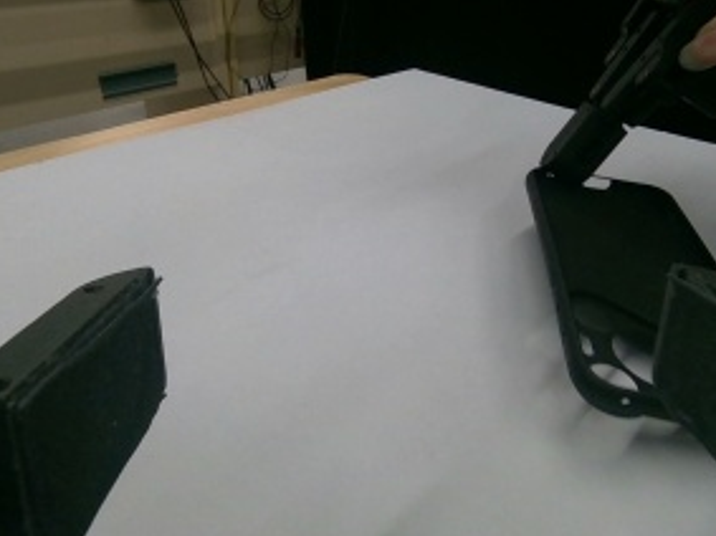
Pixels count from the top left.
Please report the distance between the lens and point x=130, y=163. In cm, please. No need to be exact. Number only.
38
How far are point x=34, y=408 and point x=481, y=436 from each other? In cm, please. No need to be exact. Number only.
16
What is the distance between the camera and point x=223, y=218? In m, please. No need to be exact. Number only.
0.32
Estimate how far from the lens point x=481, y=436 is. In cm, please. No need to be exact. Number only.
19
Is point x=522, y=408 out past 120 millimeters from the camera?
yep
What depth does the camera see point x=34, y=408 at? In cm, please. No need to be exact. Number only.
6
